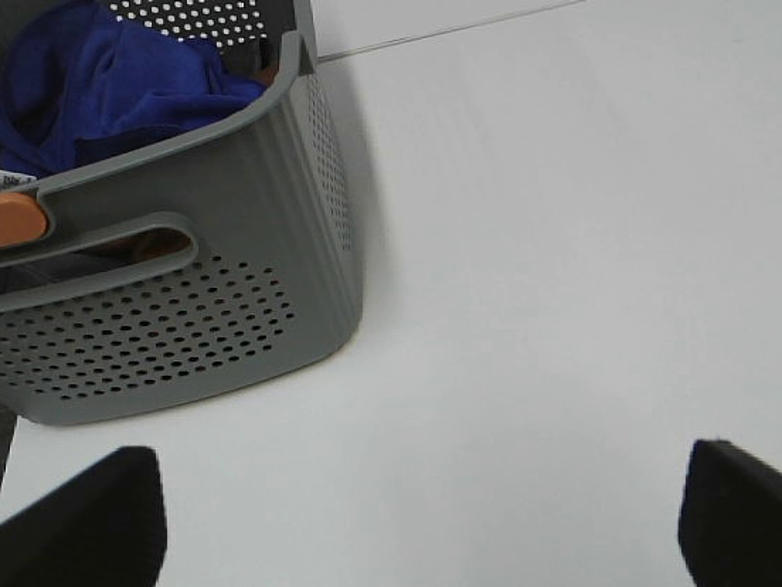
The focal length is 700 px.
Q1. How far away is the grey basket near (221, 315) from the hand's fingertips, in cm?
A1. About 29.2 centimetres.

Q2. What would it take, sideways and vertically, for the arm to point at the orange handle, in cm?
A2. Left 17.2 centimetres, then up 0.2 centimetres.

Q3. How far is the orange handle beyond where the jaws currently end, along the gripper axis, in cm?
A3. About 19.5 centimetres.

